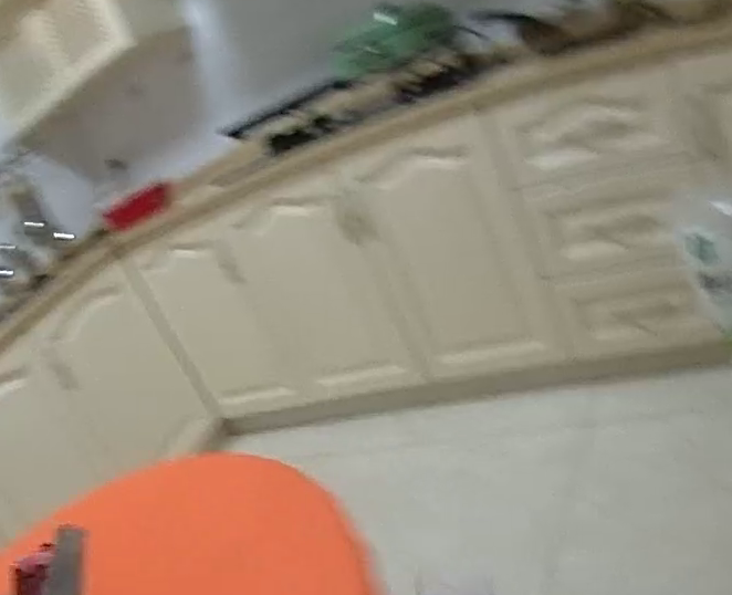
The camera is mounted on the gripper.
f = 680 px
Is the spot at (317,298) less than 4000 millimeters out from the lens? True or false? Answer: true
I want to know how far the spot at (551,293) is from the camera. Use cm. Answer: ~154 centimeters
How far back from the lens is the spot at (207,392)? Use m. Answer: ~2.16 meters
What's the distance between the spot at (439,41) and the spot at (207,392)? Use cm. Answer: ~128 centimeters
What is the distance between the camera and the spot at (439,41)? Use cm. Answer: ~158 centimeters
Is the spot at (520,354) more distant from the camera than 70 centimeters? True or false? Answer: true
